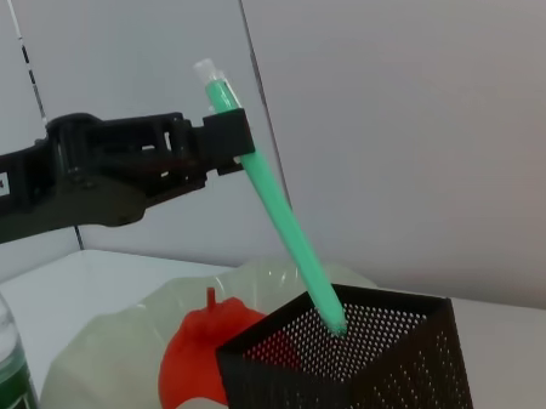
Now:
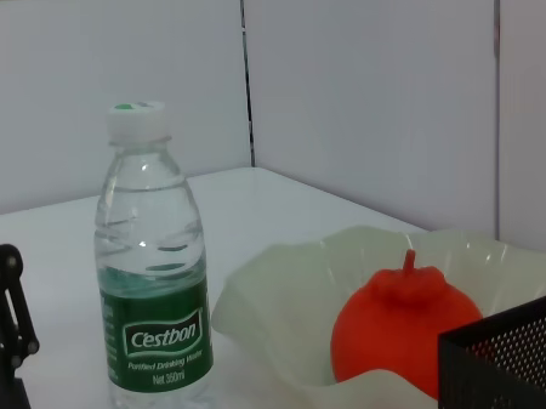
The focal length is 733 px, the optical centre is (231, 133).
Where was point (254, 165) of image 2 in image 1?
[82, 249]
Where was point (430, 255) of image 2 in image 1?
[238, 288]
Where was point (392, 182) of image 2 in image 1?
[206, 232]
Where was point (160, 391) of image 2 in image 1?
out of view
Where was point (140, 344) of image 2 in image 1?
out of view
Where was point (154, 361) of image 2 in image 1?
out of view
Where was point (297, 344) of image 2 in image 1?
[133, 403]
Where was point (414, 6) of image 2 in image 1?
[186, 72]
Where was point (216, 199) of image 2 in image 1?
[46, 290]
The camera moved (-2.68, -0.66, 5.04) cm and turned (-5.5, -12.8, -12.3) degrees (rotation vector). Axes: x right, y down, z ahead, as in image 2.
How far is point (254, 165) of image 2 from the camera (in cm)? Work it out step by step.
Match in image 1: (82, 249)
Lens distortion: small
Without the rotation = (82, 249) rotated by (5.5, 12.8, 12.3) degrees = (234, 160)
Parallax in x = 234 - 254 = -20 px
Pixels from centre = 234 - 231 = 3 px
Depth = (focal length · move right - pixels from centre · move ahead) / parallax = (733 · (-2.68) - 3 · 5.04) / (-20) = (-1964.44 - 15.12) / (-20) = -1979.56 / (-20) = 99.0 cm
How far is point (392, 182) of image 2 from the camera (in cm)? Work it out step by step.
Match in image 1: (206, 232)
Lens distortion: small
Without the rotation = (206, 232) rotated by (5.5, 12.8, 12.3) degrees = (357, 172)
Parallax in x = 357 - 392 = -35 px
Pixels from centre = 357 - 231 = 126 px
Depth = (focal length · move right - pixels from centre · move ahead) / parallax = (733 · (-2.68) - 126 · 5.04) / (-35) = (-1964.44 - 635.04) / (-35) = -2599.48 / (-35) = 74.3 cm
